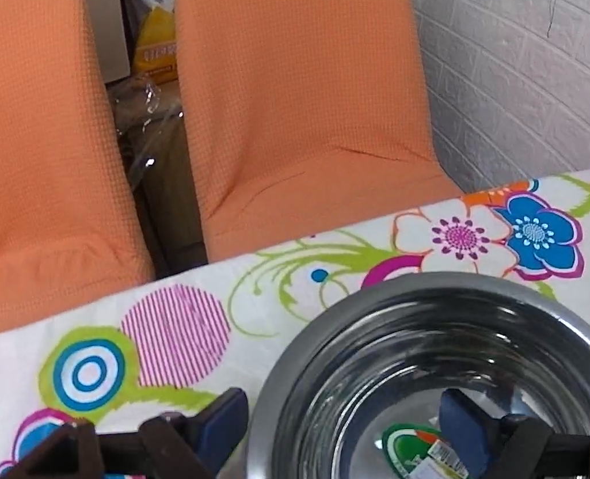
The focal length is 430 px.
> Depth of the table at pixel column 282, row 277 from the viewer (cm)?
21.8cm.
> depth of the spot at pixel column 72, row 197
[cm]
Somewhere near 53.0cm.
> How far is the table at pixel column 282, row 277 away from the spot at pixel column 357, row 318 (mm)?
Around 87mm, point to point.
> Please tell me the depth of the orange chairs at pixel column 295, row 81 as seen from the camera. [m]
I'd estimate 0.597m.
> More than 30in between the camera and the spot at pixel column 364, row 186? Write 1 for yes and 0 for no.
0
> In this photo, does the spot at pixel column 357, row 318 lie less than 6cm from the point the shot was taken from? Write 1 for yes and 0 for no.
0
